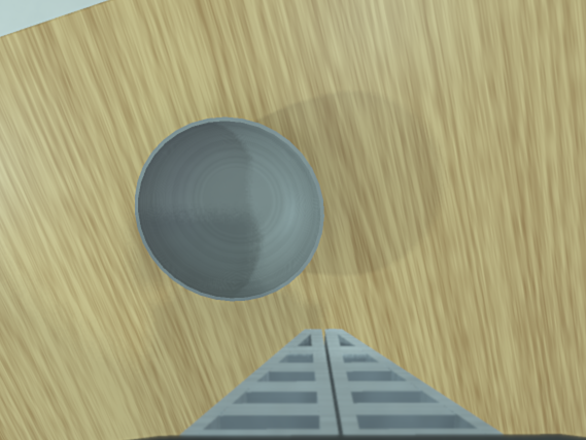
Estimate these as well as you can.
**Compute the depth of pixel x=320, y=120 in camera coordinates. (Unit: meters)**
0.368 meters

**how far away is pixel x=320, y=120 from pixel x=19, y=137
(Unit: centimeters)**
28.2 centimeters

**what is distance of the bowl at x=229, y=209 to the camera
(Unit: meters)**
0.391 meters

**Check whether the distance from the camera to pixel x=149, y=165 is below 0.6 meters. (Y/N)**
Y

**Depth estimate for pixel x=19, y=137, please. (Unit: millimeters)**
383 millimeters

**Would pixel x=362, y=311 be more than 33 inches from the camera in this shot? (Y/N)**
N

